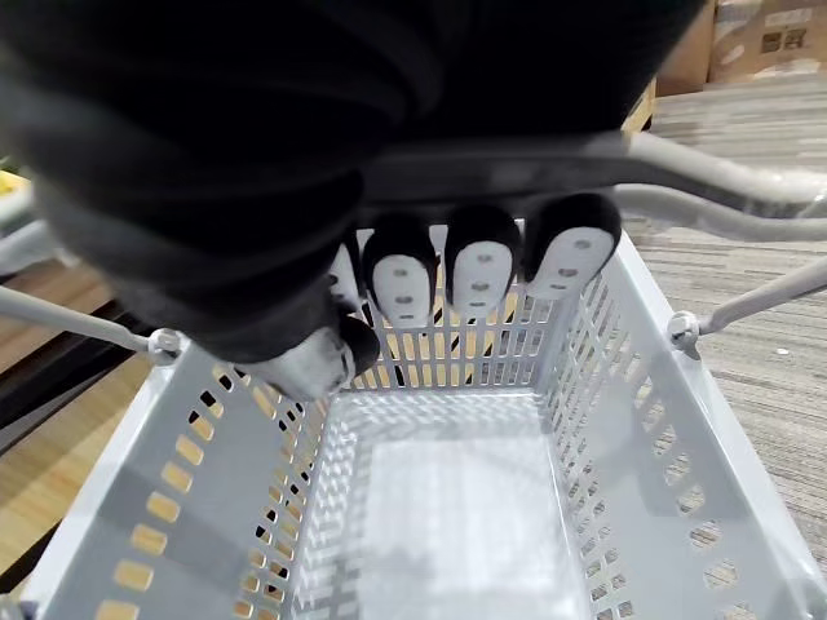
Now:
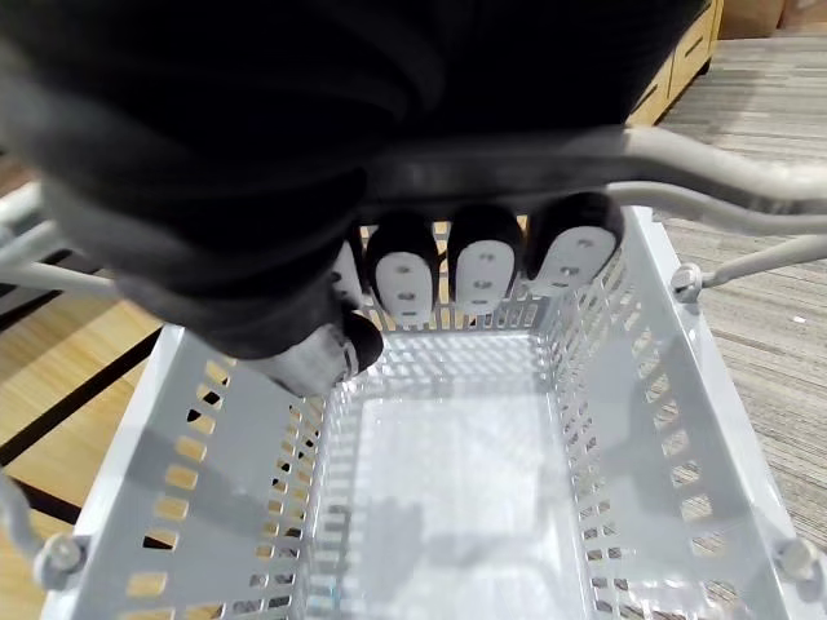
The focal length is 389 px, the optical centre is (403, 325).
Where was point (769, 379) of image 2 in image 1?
[767, 413]
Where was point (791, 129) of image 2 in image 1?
hidden
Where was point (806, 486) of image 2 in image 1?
[825, 521]
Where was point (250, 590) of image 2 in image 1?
out of view
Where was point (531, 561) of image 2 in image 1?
out of view
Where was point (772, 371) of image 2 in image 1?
[768, 405]
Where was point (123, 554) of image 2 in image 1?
out of view
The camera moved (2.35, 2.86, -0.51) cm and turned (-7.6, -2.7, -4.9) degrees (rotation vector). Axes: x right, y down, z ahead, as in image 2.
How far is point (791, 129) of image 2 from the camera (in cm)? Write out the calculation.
Same point in image 1: hidden, so can't triangulate
Depth by eye ≈ 108.5 cm
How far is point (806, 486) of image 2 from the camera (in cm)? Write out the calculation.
Same point in image 1: (825, 521)
Lens distortion: too large to triangulate
Depth by eye ≈ 56.4 cm
